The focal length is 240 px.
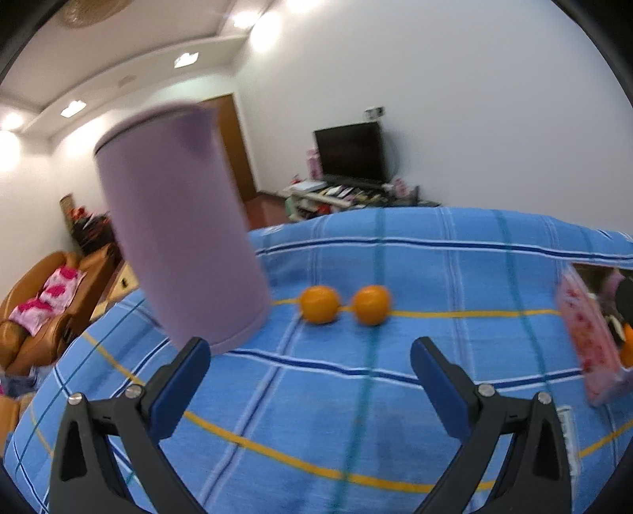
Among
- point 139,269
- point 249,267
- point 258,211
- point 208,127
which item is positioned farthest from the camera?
point 258,211

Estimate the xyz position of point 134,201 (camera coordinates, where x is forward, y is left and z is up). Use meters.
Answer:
(0.144, 0.133, 0.053)

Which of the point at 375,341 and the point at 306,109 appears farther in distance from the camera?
the point at 306,109

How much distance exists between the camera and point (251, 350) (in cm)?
21.2

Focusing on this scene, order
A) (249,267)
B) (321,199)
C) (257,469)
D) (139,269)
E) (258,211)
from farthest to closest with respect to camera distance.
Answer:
(258,211) > (321,199) > (249,267) > (139,269) > (257,469)

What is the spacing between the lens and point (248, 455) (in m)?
0.123

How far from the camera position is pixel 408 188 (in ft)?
4.551

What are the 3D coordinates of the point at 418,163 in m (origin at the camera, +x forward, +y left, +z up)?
(1.340, -0.706, 0.690)

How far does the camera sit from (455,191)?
1.194m

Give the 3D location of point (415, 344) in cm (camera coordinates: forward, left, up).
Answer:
(10.1, -4.9, -3.4)

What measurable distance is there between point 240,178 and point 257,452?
4.367 meters

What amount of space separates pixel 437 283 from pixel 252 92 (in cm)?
387.7

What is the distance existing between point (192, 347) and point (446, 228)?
26.6cm

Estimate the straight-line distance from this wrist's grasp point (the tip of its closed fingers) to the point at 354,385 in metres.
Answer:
0.067

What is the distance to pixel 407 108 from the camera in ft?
3.884

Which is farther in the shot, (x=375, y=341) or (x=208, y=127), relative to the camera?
(x=375, y=341)

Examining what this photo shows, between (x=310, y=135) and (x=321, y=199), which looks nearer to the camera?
(x=321, y=199)

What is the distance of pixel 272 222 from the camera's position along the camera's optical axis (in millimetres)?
2956

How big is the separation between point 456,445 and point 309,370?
0.126 m

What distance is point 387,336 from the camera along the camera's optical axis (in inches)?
7.79

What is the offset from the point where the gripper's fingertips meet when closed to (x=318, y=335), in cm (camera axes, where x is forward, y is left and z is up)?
(8.4, -0.8, -2.4)

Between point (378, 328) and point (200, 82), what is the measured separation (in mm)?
4664

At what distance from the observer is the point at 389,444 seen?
0.117 m

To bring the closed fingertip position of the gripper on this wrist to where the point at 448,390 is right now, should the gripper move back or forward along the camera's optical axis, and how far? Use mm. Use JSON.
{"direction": "back", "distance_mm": 62}

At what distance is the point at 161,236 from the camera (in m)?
0.162

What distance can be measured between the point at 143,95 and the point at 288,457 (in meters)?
4.740

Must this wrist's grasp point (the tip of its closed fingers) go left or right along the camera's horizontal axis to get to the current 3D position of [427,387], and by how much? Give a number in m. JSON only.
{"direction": "right", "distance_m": 0.050}
